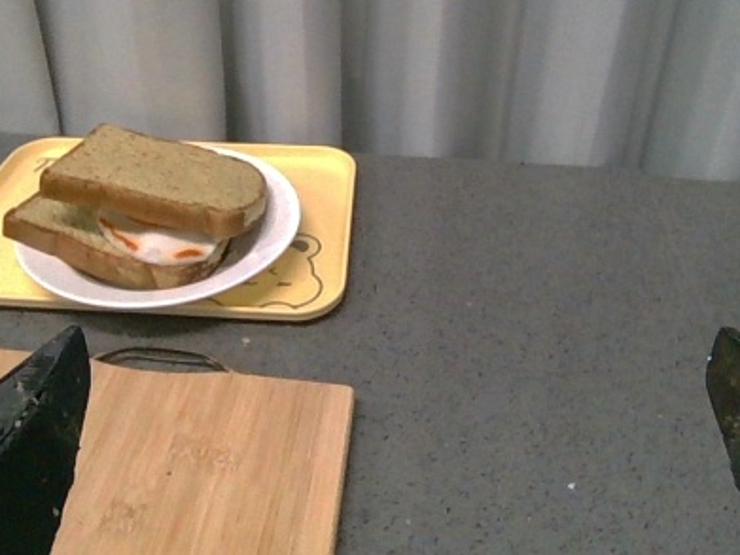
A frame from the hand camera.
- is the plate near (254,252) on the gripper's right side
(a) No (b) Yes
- (a) No
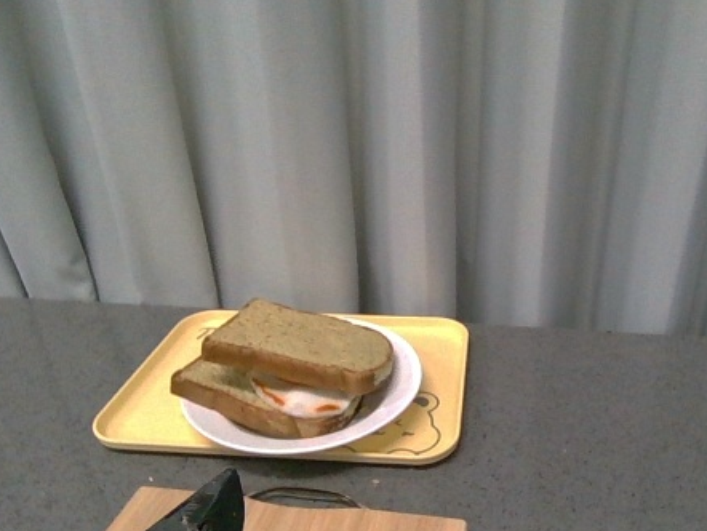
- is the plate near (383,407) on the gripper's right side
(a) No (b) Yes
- (a) No
